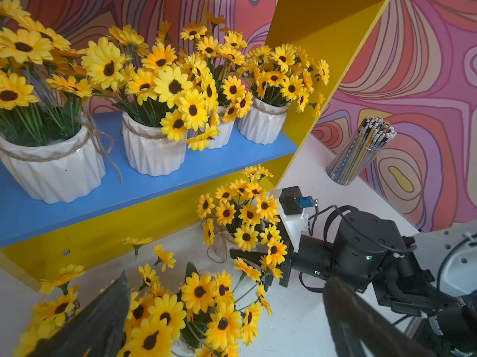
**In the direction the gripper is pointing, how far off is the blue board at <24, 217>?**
11.9 centimeters

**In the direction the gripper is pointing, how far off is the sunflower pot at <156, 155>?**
19.4 centimeters

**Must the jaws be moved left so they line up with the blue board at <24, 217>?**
yes

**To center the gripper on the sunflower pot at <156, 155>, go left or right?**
left

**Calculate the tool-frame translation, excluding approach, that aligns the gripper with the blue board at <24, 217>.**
22.6 centimeters left; 5.3 centimeters down

